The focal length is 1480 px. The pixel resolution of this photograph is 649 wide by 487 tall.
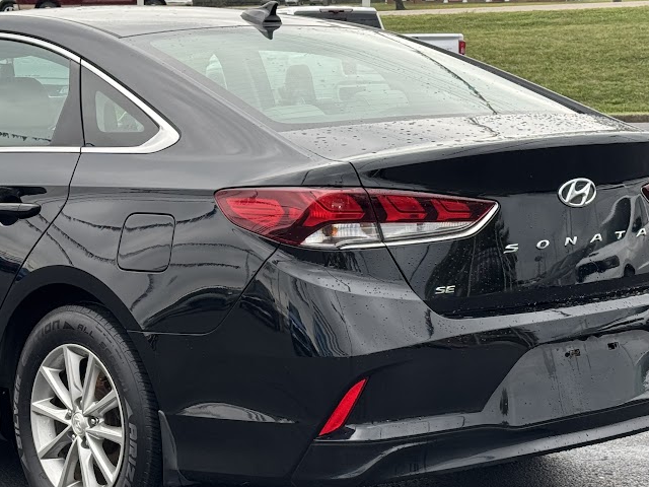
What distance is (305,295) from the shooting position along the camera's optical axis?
3.93m

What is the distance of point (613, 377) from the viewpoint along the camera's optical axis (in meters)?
4.28

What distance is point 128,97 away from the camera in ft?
15.0

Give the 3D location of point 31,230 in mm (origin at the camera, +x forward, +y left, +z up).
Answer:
(4588, 916, 40)

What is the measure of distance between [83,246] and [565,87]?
28449 millimetres

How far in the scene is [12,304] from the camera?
15.3 feet

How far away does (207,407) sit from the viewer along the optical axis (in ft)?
13.6

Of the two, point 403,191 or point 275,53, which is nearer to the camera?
point 403,191

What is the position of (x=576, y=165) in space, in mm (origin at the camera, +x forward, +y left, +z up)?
(4282, -715, 220)

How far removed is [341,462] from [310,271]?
1.70 ft

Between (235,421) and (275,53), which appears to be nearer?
(235,421)

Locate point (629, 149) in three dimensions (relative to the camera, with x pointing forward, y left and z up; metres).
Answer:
(4.45, -0.89, 0.28)

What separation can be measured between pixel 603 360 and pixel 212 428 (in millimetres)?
1126

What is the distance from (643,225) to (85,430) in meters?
1.79

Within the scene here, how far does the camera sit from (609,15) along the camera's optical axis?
146 ft

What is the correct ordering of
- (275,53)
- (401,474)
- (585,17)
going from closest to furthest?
(401,474) → (275,53) → (585,17)

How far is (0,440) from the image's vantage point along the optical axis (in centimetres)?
586

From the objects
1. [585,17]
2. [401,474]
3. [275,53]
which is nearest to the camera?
[401,474]

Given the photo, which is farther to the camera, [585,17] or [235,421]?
[585,17]

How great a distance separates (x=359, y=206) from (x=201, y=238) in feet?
1.55

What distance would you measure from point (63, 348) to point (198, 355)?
2.04 ft

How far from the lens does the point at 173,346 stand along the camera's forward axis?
164 inches

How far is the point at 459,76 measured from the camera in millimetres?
5168
